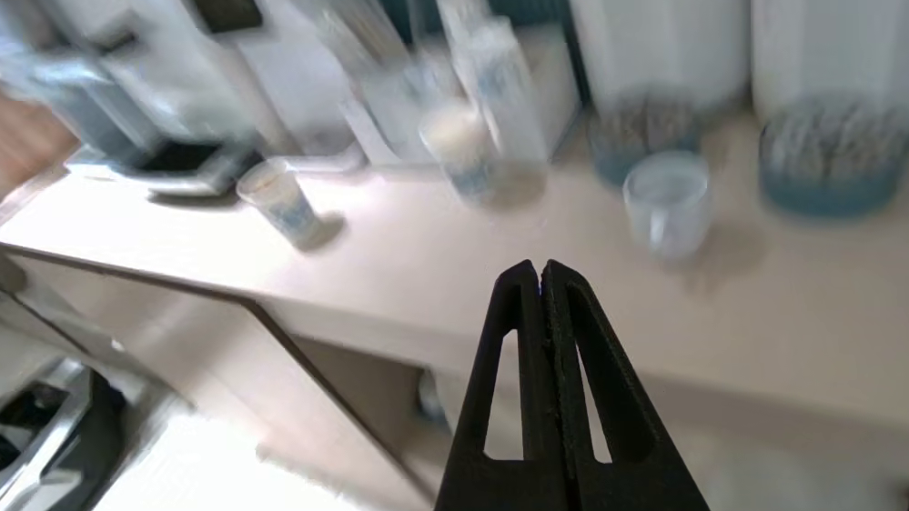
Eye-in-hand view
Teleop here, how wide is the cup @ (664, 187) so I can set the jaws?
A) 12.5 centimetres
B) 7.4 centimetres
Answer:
B) 7.4 centimetres
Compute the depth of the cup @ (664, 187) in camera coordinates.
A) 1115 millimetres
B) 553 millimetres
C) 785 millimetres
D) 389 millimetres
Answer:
B) 553 millimetres
